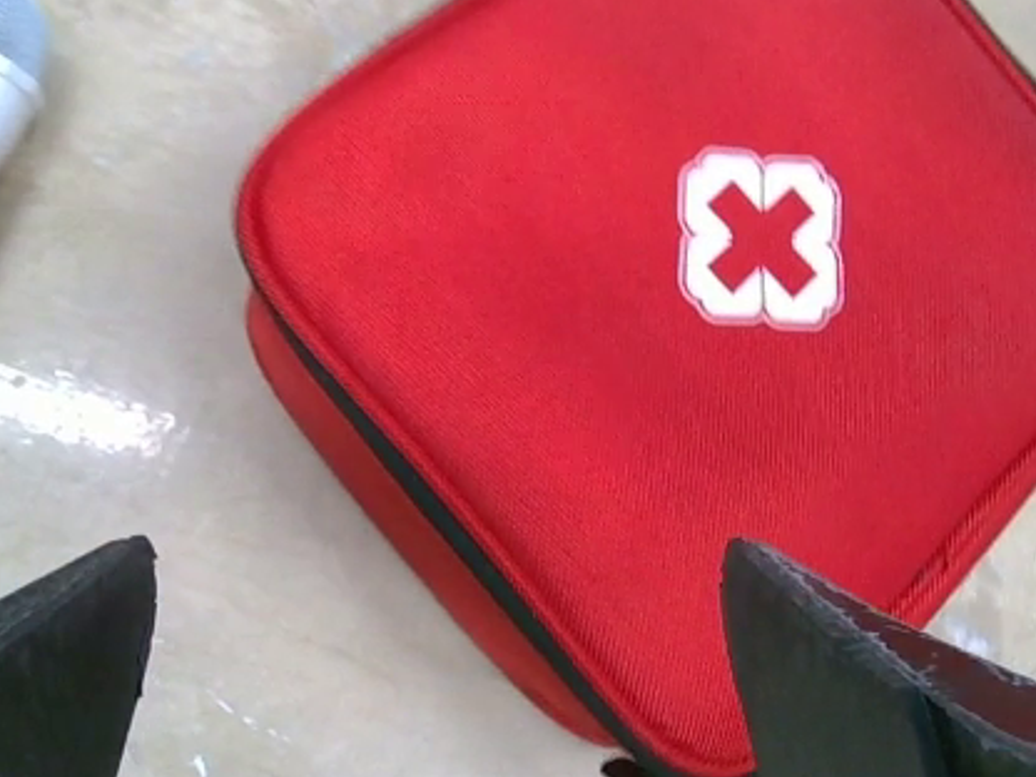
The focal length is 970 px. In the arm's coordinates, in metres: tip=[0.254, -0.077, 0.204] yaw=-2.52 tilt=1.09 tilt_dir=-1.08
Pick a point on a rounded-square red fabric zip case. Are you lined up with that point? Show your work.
Rounded-square red fabric zip case: at (698, 242)
Spot straight below the gripper: (325, 597)
Gap right in the picture ≈ 0.094 m
Gap up in the picture ≈ 0.099 m
Picture right, in the arm's axes = (cos(yaw), sin(yaw)) = (cos(-2.52), sin(-2.52)) = (-0.813, -0.582)
Picture up, in the arm's axes = (-sin(yaw), cos(yaw)) = (0.582, -0.813)
Move = gap right × picture right + gap up × picture up = 0.094 × (-0.813, -0.582) + 0.099 × (0.582, -0.813) = (-0.019, -0.135) m
Target = tip + move = (0.254, -0.077) + (-0.019, -0.135) = (0.235, -0.212) m
Length of the move = √((-0.019)² + (-0.135)²) = 0.136 m
Lined up (within 0.02 m)? 0.136 ≥ 0.02, so no
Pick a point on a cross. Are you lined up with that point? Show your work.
Cross: at (763, 232)
Spot straight below the gripper: (325, 597)
Gap right in the picture ≈ 0.115 m
Gap up in the picture ≈ 0.104 m
Picture right, in the arm's axes = (cos(yaw), sin(yaw)) = (cos(-2.52), sin(-2.52)) = (-0.813, -0.582)
Picture up, in the arm's axes = (-sin(yaw), cos(yaw)) = (0.582, -0.813)
Move = gap right × picture right + gap up × picture up = 0.115 × (-0.813, -0.582) + 0.104 × (0.582, -0.813) = (-0.033, -0.151) m
Target = tip + move = (0.254, -0.077) + (-0.033, -0.151) = (0.221, -0.228) m
Length of the move = √((-0.033)² + (-0.151)²) = 0.155 m
Lined up (within 0.02 m)? 0.155 ≥ 0.02, so no
